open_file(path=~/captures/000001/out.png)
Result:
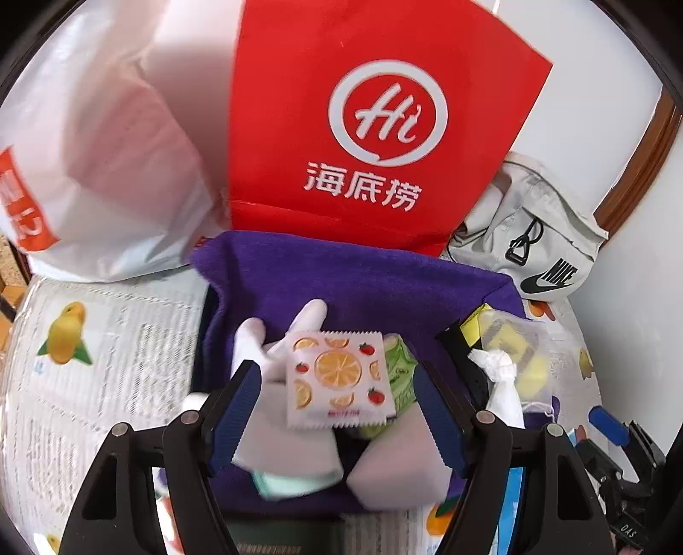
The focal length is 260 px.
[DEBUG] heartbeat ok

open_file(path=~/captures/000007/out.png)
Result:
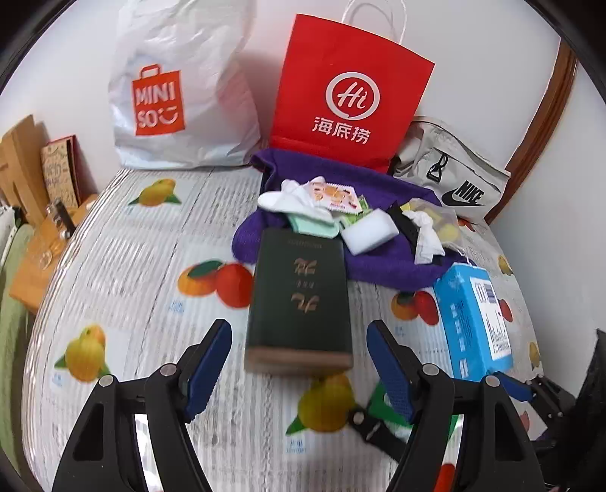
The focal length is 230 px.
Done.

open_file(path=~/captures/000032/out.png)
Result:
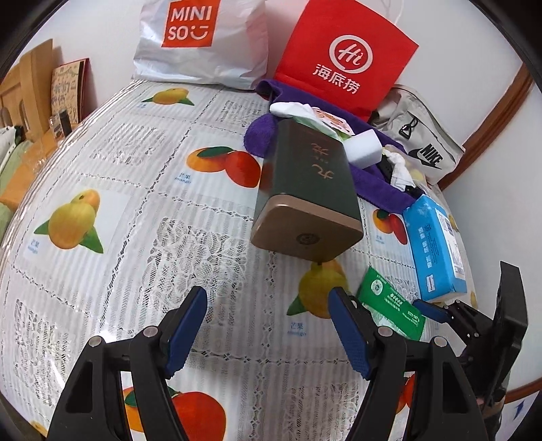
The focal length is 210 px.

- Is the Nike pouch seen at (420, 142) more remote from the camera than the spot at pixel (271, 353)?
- yes
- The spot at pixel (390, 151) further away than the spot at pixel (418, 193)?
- yes
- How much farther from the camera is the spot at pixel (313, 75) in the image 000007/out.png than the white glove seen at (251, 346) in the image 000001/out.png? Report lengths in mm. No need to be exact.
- 111mm
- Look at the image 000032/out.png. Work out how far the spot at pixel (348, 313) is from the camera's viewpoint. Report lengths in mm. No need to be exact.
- 87mm
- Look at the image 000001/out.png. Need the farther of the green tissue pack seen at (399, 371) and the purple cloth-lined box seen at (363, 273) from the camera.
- the purple cloth-lined box
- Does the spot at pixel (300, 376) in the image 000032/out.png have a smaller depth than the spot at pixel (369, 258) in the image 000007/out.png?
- yes
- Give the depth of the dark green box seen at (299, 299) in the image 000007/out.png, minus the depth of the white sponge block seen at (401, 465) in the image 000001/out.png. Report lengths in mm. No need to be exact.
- 60mm
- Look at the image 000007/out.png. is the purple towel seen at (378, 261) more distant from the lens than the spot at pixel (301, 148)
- no
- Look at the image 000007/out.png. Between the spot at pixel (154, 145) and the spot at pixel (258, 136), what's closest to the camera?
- the spot at pixel (154, 145)
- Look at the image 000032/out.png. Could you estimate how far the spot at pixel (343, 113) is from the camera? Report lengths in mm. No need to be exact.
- 351mm
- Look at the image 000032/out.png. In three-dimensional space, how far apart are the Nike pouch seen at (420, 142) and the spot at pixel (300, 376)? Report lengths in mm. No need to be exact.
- 531mm
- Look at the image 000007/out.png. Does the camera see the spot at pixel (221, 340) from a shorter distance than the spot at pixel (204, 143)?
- yes
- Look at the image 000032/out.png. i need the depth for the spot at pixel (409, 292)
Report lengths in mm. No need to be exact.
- 223mm
